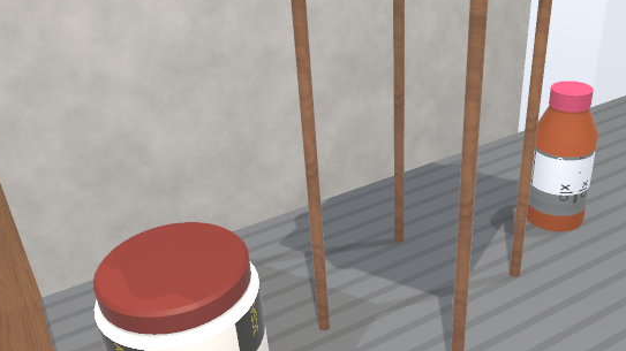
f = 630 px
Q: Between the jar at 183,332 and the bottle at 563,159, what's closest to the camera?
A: The jar
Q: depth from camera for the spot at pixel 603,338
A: 397 mm
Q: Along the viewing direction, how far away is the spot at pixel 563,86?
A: 470 mm
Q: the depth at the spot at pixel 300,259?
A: 494 mm
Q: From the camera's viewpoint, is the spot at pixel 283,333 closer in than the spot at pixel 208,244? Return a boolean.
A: False
